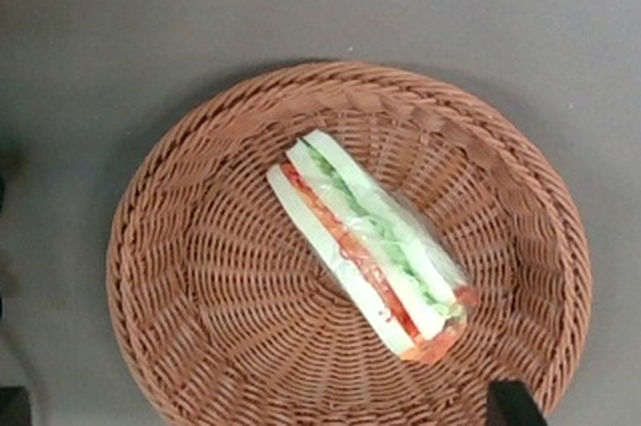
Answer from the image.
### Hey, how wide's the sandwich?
Edge to edge, the sandwich spans 0.056 metres.

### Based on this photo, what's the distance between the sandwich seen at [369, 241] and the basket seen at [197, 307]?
The sandwich and the basket sit about 0.168 metres from each other.

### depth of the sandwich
Relative to the camera, the sandwich sits at a depth of 0.415 metres.

